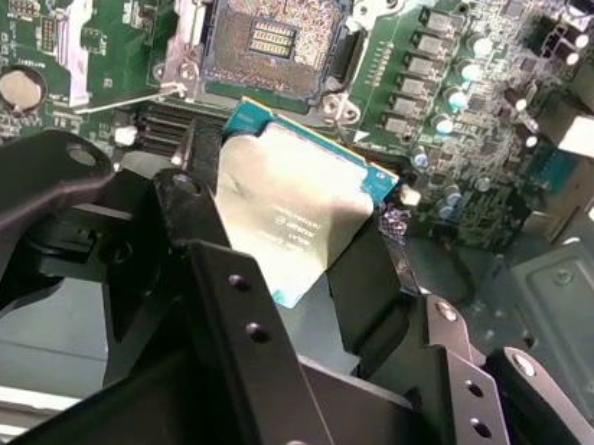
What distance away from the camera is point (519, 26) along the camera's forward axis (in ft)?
0.876

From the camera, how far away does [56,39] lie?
257mm

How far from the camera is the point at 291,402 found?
7.1 cm

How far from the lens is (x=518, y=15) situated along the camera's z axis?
264mm

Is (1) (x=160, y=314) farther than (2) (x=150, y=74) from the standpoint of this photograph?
No

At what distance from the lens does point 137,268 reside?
10.4 cm

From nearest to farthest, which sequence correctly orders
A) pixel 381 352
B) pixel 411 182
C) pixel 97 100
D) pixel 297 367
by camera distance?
pixel 297 367 < pixel 381 352 < pixel 97 100 < pixel 411 182

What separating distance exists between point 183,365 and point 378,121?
23.2cm

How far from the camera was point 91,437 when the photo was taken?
6.1cm

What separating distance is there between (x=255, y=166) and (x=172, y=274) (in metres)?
0.052

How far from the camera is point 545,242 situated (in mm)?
302

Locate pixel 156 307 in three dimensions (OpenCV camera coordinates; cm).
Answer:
(-2.4, 1.4, 9.4)

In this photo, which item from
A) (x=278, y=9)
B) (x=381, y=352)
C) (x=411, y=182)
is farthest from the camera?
(x=411, y=182)

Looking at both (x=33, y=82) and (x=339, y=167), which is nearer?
(x=339, y=167)

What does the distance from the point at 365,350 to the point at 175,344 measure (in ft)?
0.181

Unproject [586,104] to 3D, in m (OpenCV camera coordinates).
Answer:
(0.131, -0.054, 0.270)

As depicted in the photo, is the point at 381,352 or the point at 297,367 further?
the point at 381,352

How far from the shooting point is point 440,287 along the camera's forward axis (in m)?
0.304

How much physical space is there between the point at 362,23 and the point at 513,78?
80 millimetres

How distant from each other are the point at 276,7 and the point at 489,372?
0.191 meters

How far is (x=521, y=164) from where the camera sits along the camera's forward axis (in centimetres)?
30.9

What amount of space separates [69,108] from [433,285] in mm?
206

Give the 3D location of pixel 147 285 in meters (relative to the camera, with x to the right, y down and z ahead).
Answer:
(-0.027, 0.011, 0.101)
